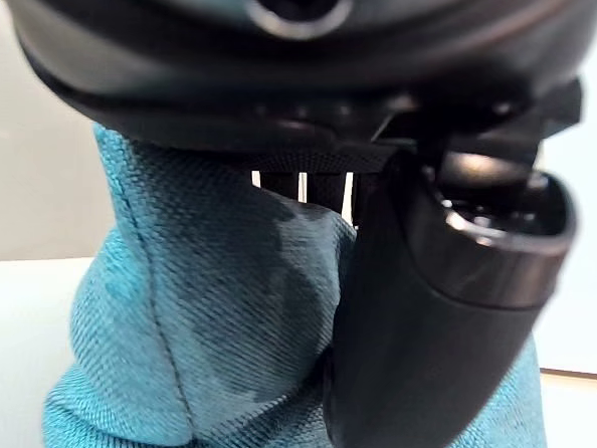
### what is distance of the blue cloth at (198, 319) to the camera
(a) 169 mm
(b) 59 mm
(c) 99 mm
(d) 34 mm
(b)

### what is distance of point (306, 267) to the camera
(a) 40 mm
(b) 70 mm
(b)

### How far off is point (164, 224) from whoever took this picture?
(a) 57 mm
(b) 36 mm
(a)

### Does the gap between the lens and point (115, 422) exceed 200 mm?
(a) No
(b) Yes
(a)

